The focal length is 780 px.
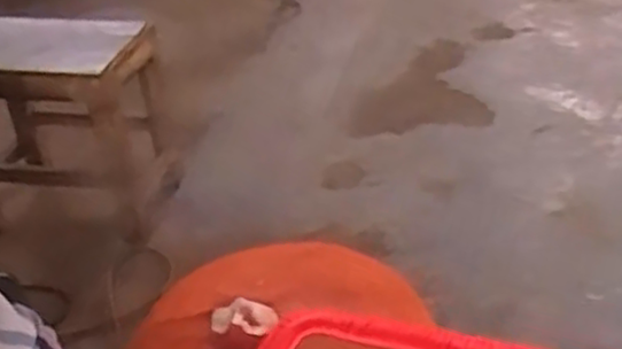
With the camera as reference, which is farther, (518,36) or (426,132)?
(518,36)

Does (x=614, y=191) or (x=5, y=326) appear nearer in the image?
(x=5, y=326)

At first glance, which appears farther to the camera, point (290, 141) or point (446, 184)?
point (290, 141)

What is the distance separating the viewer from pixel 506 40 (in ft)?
6.349

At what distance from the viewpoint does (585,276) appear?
1.159m

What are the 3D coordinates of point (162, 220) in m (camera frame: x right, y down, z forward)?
(-0.238, 0.075, 1.268)

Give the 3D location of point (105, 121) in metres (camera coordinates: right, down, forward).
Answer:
(-0.289, -0.075, 1.112)

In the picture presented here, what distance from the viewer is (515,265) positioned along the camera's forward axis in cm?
124.0

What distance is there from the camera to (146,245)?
4.035 feet

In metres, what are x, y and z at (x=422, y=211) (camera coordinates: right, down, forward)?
(0.194, 0.065, 1.356)

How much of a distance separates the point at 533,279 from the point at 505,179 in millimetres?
220

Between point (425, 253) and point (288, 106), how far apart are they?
1.863ft

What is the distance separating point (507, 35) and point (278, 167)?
76.6 centimetres

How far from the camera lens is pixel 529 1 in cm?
218.2

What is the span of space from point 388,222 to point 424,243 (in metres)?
0.076

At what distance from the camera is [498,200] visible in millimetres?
1333

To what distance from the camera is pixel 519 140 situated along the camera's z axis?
5.126ft

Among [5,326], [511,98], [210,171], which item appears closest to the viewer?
[5,326]

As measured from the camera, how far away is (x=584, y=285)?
115.6 centimetres

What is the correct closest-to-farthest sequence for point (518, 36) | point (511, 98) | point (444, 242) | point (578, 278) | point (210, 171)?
point (578, 278) < point (444, 242) < point (210, 171) < point (511, 98) < point (518, 36)

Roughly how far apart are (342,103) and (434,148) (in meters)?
0.335

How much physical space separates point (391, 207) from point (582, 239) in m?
0.334

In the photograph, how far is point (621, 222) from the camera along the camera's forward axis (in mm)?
1287
